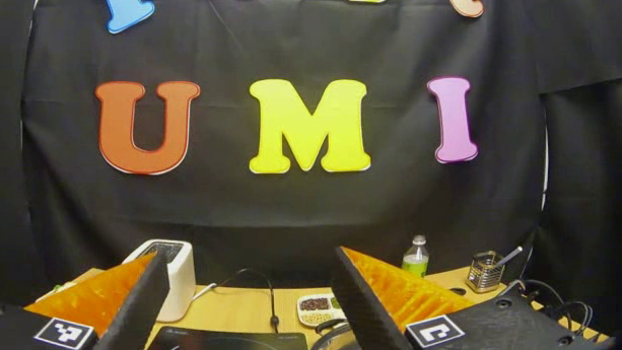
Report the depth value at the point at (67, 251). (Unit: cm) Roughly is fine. About 76 centimeters
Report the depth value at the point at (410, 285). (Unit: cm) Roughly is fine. About 12 centimeters
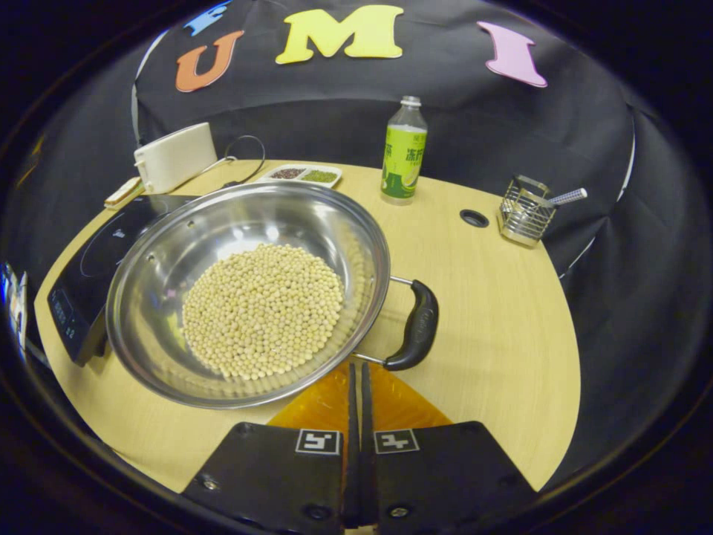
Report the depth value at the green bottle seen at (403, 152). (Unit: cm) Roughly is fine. About 32 centimeters
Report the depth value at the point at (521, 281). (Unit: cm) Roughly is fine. About 27 centimeters
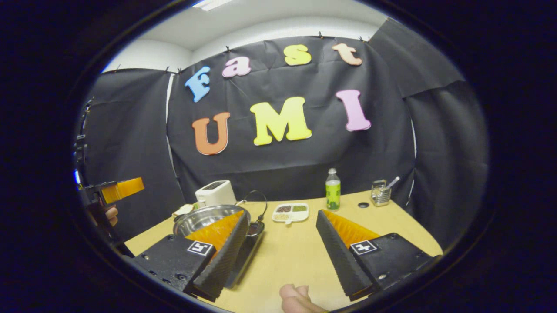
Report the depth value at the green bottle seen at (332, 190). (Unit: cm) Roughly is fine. About 53 centimeters
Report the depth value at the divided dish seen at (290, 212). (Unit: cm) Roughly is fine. About 58 centimeters
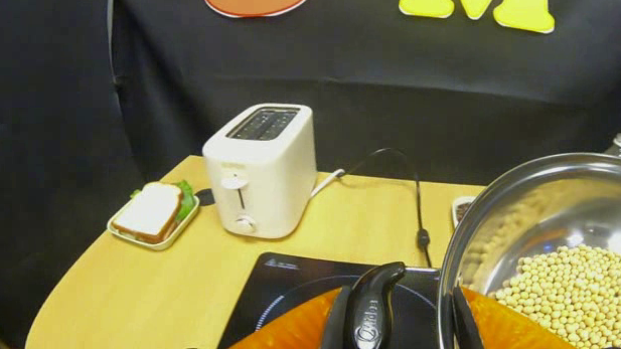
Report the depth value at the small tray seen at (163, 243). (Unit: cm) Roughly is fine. About 43 centimeters
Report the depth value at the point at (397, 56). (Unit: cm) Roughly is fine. About 59 centimeters
